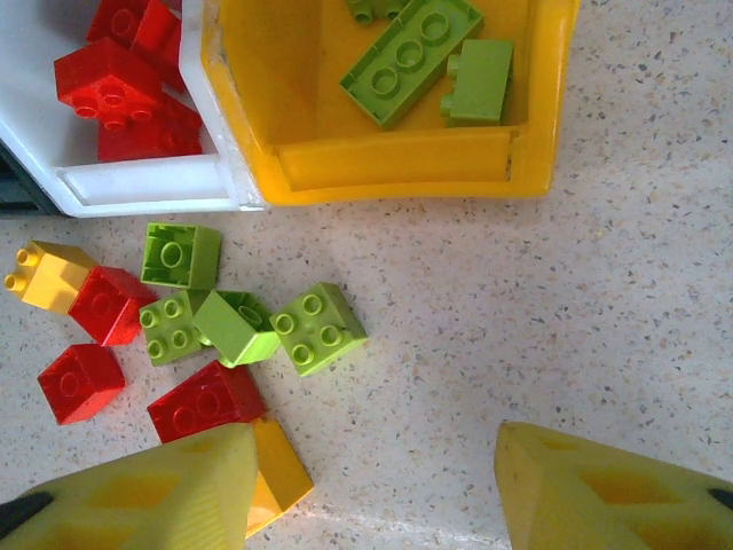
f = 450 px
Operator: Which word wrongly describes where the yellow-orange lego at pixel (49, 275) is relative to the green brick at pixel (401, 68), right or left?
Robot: right
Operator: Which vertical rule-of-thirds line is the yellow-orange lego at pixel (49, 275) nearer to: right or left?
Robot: left
